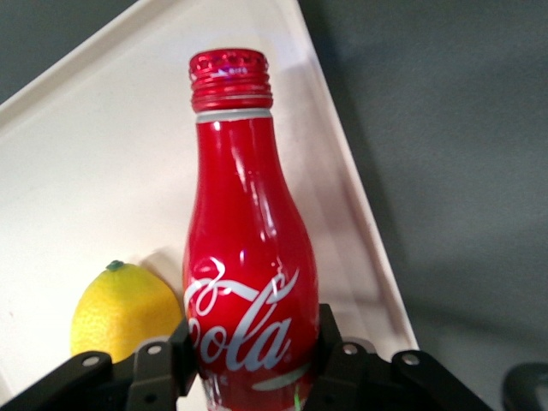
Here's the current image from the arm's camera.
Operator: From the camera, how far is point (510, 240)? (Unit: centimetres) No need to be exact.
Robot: Around 14 cm.
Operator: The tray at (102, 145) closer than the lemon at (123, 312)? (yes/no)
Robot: no
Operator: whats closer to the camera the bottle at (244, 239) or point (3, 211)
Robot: Going with the bottle at (244, 239).
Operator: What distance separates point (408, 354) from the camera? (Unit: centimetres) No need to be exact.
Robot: 10 cm from the camera.
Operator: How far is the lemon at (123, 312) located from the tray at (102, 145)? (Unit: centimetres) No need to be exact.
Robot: Somewhere around 10 cm.
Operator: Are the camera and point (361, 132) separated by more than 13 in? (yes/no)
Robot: no
